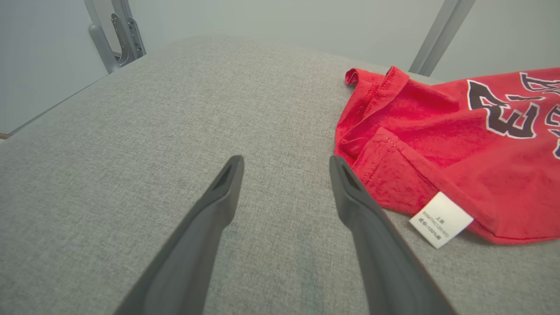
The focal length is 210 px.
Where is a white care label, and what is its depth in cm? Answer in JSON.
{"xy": [442, 219], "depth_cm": 14.1}
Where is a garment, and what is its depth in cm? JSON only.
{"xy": [457, 138], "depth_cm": 19.5}
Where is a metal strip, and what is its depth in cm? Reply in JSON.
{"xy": [428, 54], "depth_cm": 59.4}
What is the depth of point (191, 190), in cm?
15.7
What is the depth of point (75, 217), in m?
0.14
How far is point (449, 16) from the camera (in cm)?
52.3
